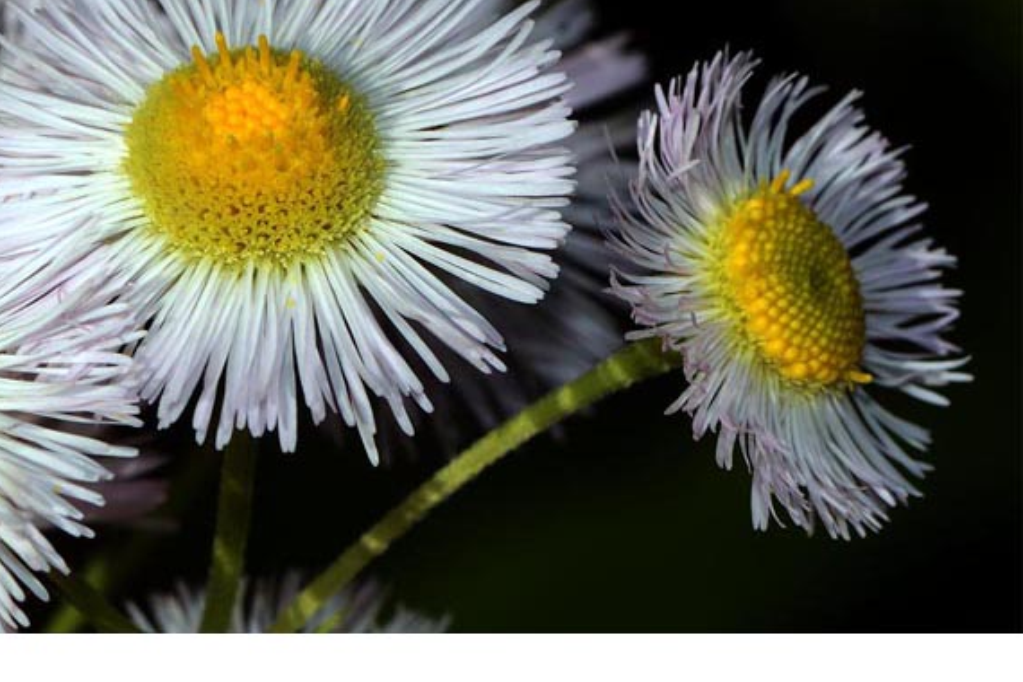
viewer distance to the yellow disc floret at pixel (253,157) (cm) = 7.7
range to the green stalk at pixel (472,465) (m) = 0.076
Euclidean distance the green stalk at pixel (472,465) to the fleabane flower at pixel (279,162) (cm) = 1.1
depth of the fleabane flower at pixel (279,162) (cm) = 7.7
